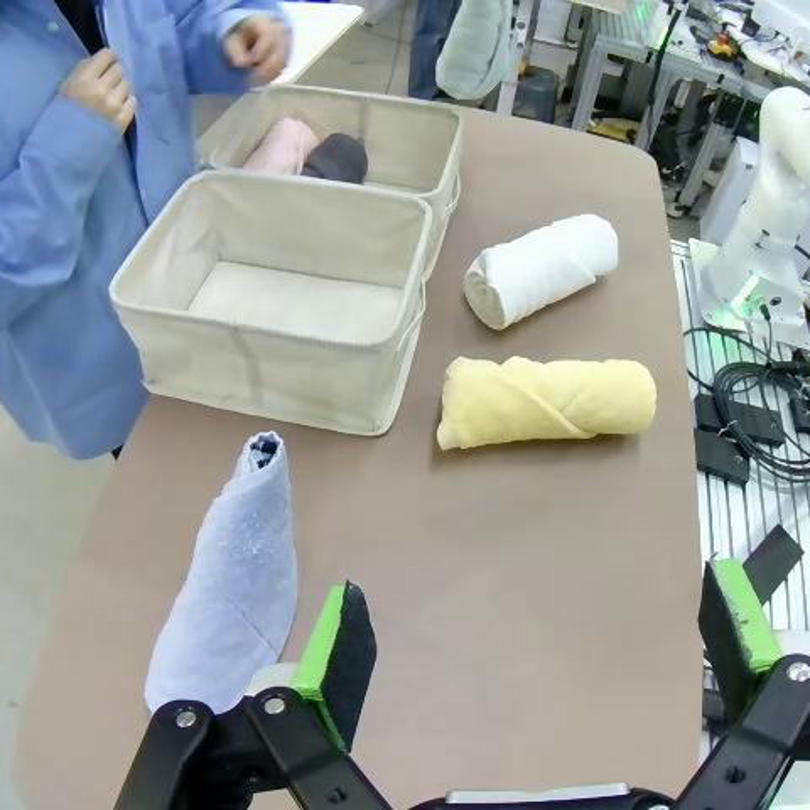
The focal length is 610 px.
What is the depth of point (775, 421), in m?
0.887
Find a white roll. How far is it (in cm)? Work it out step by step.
Location: (527, 274)
Opposite edges: (526, 235), (557, 299)
Size in pixels = sqrt((557 - 526)^2 + (299 - 235)^2) = 71 px
True size ≈ 8.5 cm
Distance = focal length * true size / size in pixels = 610 * 8.5 / 71 = 73.0 cm
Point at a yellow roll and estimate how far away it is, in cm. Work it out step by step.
Location: (518, 400)
Opposite edges: (442, 404), (655, 404)
Size in pixels = 655 - 442 = 213 px
True size ≈ 21.6 cm
Distance = focal length * true size / size in pixels = 610 * 21.6 / 213 = 61.9 cm
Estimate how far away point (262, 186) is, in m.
0.621
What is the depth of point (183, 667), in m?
0.393
